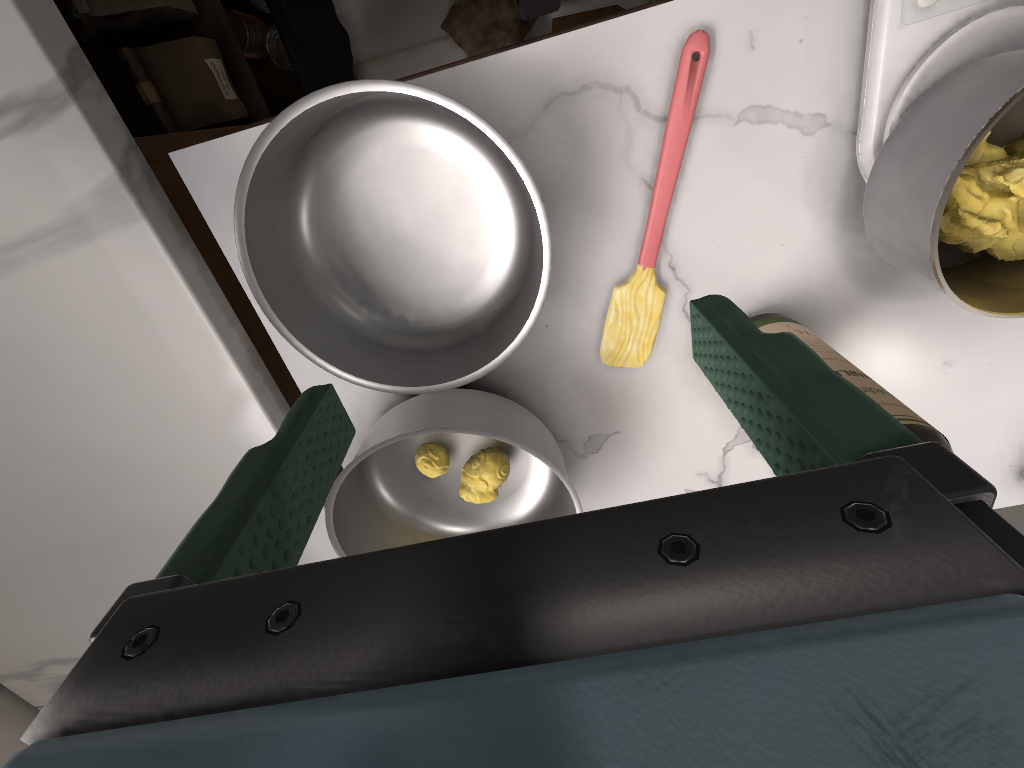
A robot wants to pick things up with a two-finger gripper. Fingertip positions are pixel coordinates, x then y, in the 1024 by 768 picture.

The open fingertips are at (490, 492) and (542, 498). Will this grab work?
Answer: No

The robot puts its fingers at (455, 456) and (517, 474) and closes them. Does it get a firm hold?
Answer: Yes

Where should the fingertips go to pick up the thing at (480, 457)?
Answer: [[452, 467], [517, 469]]

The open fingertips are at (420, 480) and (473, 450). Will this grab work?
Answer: No

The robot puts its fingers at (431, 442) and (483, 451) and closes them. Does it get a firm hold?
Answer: No

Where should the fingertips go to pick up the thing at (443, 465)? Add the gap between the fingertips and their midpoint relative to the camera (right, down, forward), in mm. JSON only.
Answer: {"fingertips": [[406, 449], [458, 458]], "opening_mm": 57, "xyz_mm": [-87, 77, 537]}

